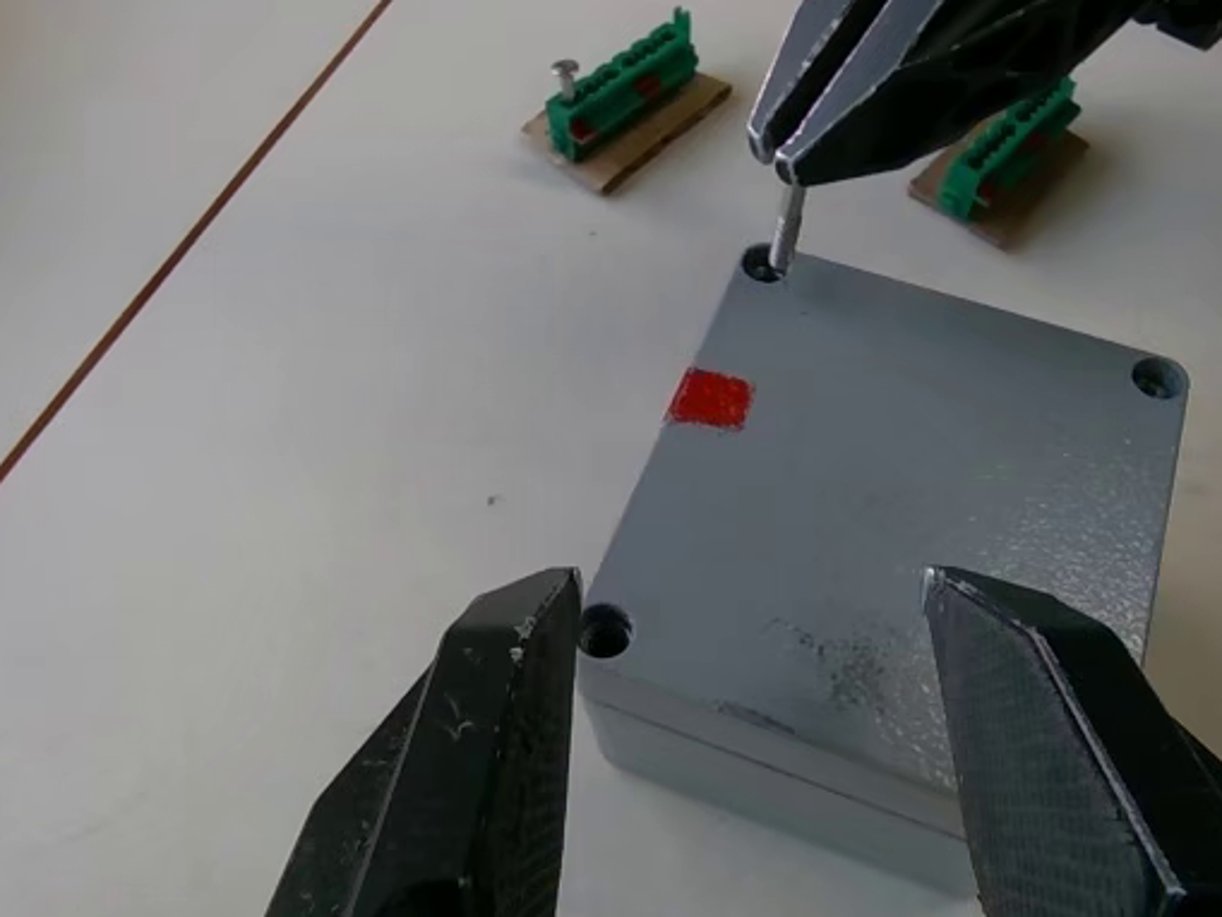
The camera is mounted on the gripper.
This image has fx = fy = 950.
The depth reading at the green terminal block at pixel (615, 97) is 9.1 inches.
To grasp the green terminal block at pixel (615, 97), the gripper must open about 0.6 inches.
